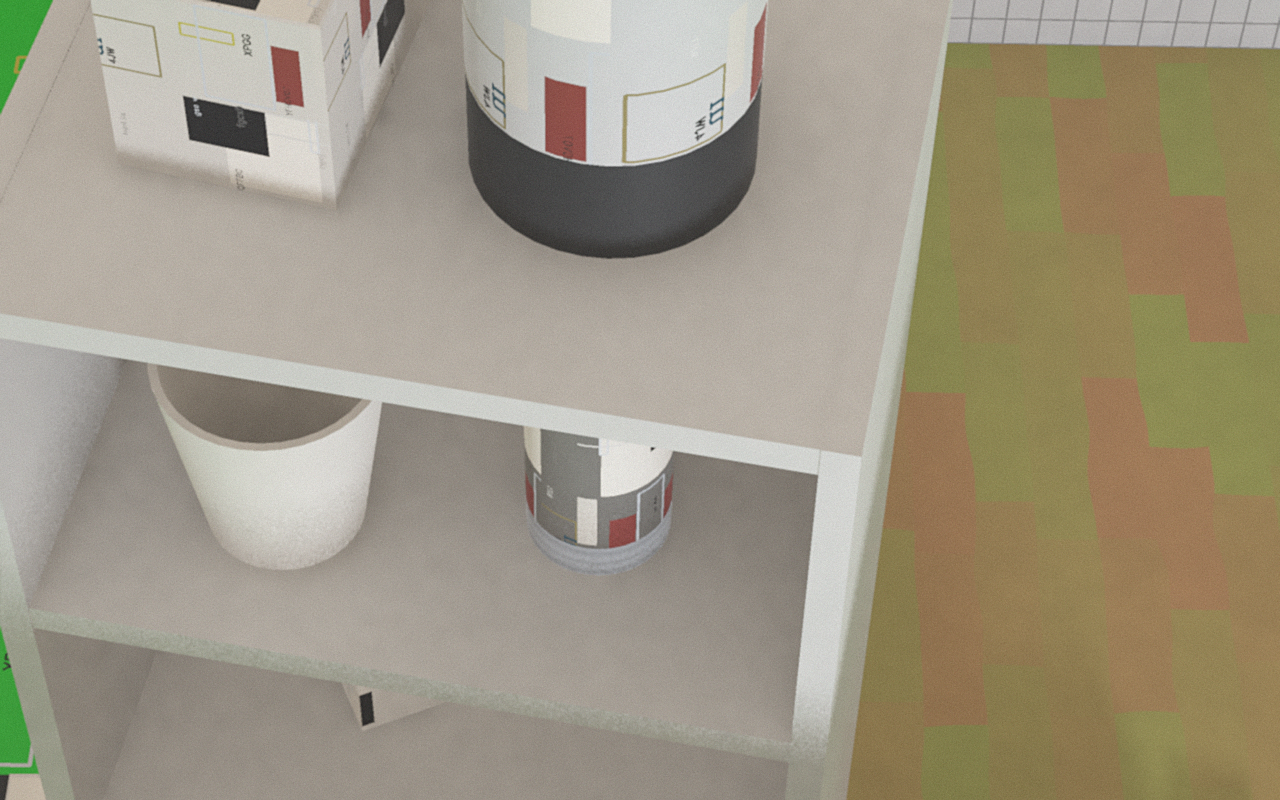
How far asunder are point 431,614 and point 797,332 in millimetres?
190

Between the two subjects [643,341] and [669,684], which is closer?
[643,341]

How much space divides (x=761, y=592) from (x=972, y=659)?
1.877ft

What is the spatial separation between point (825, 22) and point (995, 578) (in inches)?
26.80

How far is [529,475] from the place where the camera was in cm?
99.2

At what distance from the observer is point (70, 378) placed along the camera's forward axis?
100.2cm

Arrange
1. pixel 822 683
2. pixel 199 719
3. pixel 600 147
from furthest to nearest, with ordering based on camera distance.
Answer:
1. pixel 199 719
2. pixel 822 683
3. pixel 600 147

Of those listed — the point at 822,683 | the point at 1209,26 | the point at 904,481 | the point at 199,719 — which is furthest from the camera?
the point at 1209,26

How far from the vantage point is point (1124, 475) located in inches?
64.36

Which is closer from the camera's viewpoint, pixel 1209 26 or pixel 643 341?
pixel 643 341

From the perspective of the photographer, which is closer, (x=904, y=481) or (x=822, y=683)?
(x=822, y=683)

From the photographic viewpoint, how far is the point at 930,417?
1.658m

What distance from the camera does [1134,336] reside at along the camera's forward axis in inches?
66.79

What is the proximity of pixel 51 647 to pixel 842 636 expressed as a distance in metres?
0.278

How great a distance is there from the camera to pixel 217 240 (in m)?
0.895

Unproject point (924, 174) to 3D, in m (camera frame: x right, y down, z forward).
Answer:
(0.094, -0.075, 1.000)

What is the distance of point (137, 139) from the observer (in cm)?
90.2

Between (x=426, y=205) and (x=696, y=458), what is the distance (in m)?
0.177

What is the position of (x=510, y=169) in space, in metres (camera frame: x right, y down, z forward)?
(-0.038, -0.067, 0.880)

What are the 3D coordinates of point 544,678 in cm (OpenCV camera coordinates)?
(-3.1, 9.0, 98.3)

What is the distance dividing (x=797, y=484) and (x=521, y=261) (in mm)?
182

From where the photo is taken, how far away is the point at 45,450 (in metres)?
0.987

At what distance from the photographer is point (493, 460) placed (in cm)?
103.9
